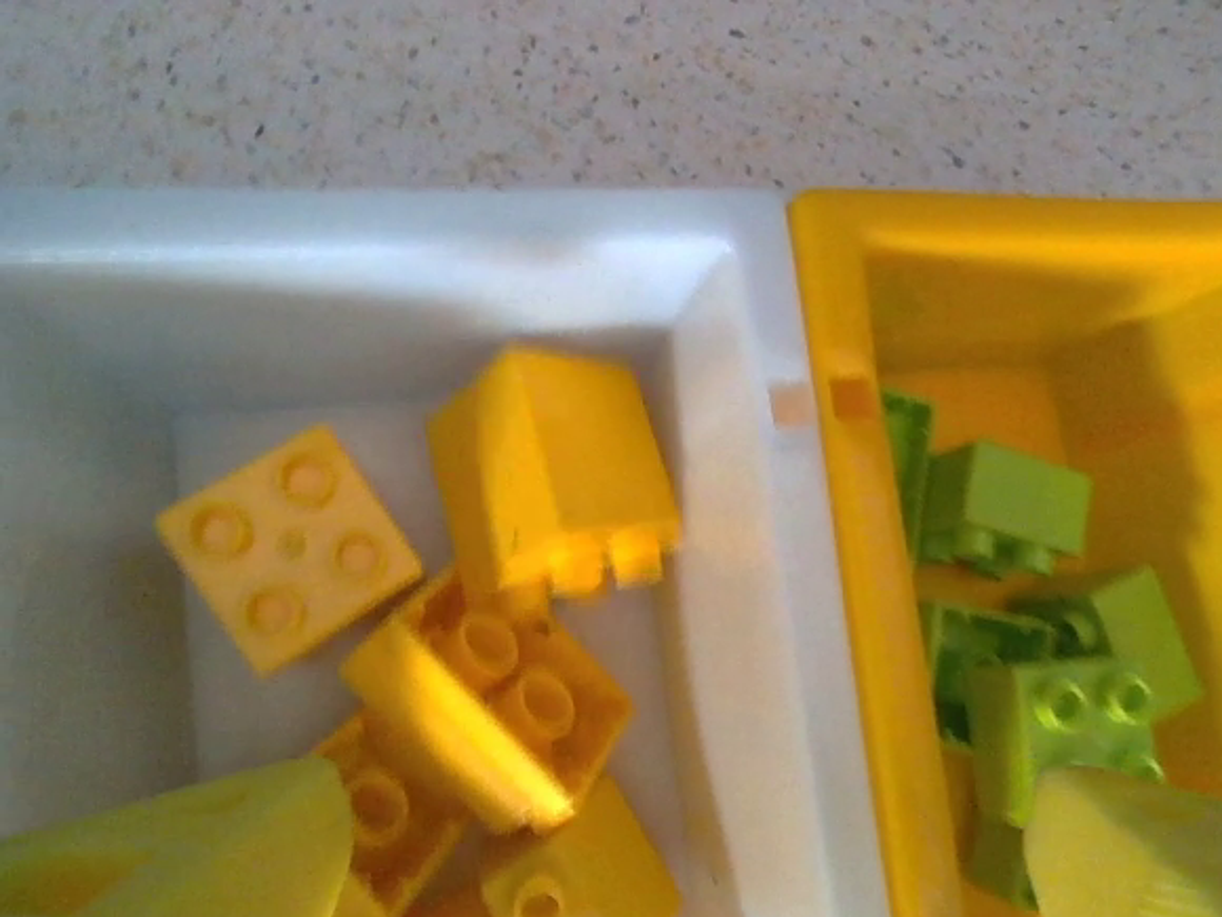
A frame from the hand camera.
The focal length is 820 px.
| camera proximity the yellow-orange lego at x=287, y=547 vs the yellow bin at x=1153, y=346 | The yellow-orange lego |
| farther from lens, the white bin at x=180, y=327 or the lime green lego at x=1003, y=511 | The lime green lego |
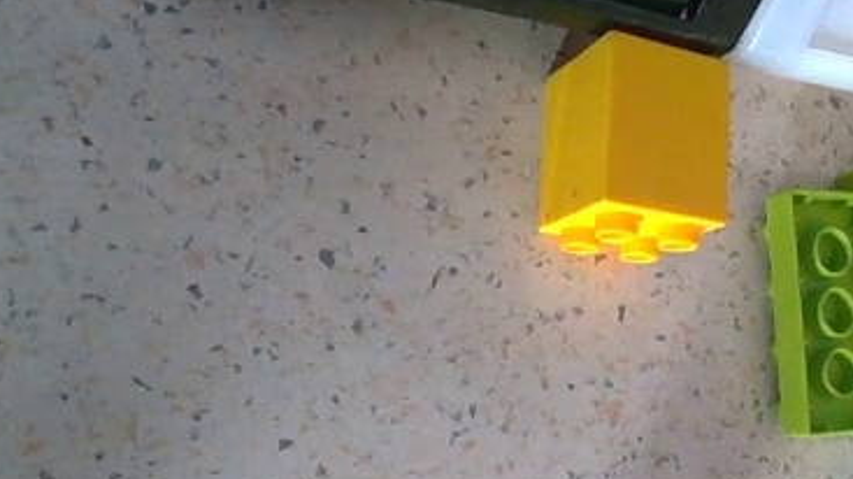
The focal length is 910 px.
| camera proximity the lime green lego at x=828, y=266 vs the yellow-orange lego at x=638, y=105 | The yellow-orange lego |
